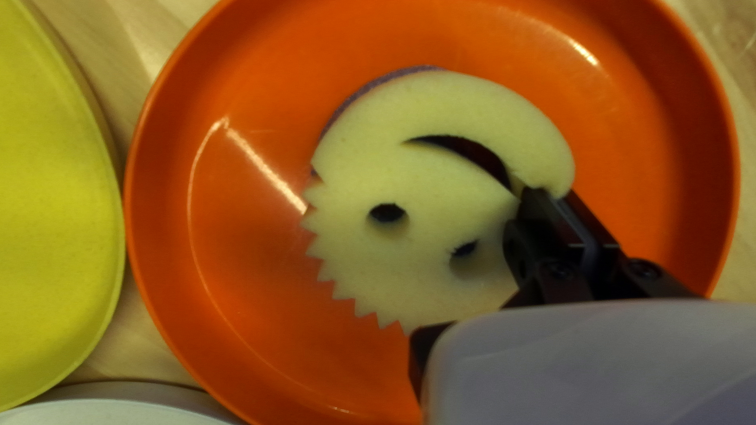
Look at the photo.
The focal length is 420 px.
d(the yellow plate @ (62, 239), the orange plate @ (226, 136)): 3.6 in
